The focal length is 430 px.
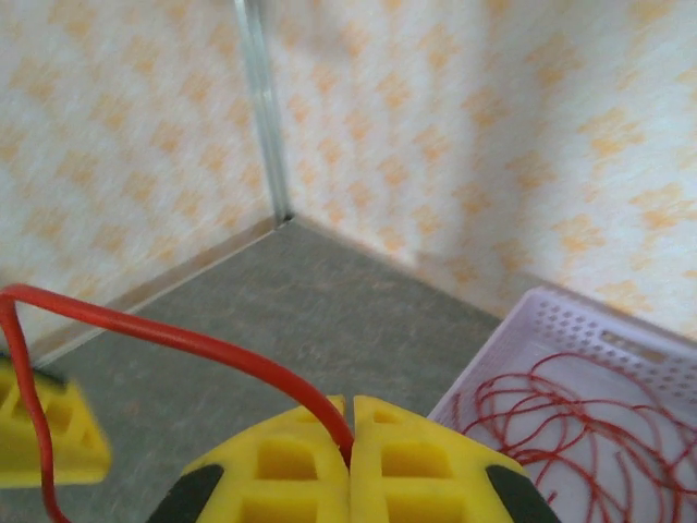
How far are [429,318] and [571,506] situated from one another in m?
0.286

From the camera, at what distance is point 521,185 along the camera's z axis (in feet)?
1.735

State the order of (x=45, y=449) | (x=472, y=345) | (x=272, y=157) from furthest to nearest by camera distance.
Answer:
1. (x=272, y=157)
2. (x=472, y=345)
3. (x=45, y=449)

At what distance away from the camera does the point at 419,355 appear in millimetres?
577

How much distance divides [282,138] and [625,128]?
591mm

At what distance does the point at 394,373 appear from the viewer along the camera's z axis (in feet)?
1.826

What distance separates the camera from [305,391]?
68 millimetres

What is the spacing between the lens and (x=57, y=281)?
662 mm

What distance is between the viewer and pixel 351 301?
674 mm

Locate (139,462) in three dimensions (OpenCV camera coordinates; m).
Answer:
(-0.242, 0.232, 0.478)

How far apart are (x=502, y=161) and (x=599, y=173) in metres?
0.112

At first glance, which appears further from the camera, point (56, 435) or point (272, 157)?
point (272, 157)

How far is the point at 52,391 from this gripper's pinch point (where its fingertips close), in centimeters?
14.1

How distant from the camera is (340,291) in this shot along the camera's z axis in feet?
2.272

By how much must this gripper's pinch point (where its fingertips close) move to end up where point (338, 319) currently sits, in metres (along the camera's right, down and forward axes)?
(-0.023, 0.058, 0.548)

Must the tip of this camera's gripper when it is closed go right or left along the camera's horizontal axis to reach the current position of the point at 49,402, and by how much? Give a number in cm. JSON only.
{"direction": "left", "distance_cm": 11.8}

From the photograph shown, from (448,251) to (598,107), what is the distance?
0.292 metres

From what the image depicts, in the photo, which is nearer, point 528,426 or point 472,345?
point 528,426

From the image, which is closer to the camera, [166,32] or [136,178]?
[166,32]

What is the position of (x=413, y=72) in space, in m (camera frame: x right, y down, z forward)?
(0.080, -0.245, 0.561)

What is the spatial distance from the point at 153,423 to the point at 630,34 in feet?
2.150

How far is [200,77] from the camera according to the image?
0.702 m

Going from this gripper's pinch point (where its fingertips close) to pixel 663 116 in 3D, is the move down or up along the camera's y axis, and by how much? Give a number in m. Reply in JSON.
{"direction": "up", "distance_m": 0.168}

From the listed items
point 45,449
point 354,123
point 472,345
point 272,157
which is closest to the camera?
point 45,449

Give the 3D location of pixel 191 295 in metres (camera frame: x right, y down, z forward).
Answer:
(-0.270, 0.063, 0.709)

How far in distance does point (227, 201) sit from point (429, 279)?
42.2 centimetres

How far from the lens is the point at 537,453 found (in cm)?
44.4
